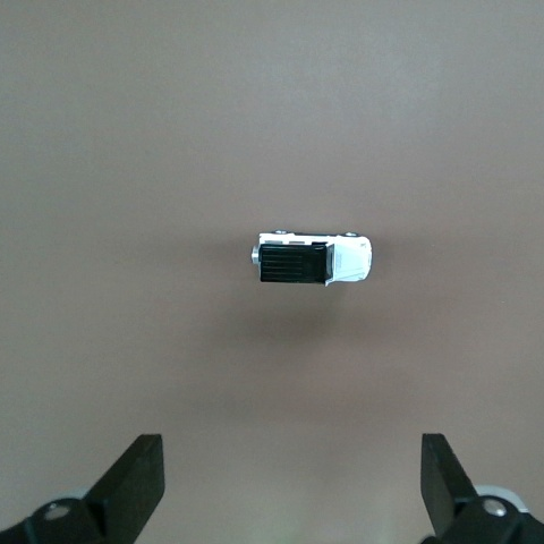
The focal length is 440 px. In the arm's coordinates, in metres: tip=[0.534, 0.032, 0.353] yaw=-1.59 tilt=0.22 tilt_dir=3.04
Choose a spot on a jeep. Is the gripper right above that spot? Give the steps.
Jeep: at (313, 261)
Spot straight below the gripper: (315, 248)
Error right in the image ≈ -0.003 m
Error up in the image ≈ -0.014 m
Image right, in the arm's axes = (cos(yaw), sin(yaw)) = (cos(-1.59), sin(-1.59)) = (-0.019, -1.000)
Image up, in the arm's axes = (-sin(yaw), cos(yaw)) = (1.000, -0.019)
Move = error right × image right + error up × image up = -0.003 × (-0.019, -1.000) + (-0.014) × (1.000, -0.019) = (-0.014, 0.003) m
New position = tip + move = (0.534, 0.032) + (-0.014, 0.003) = (0.520, 0.035) m
Distance to move = √((-0.014)² + 0.003²) = 0.014 m
Lined up (within 0.02 m)? 0.014 < 0.02, so yes
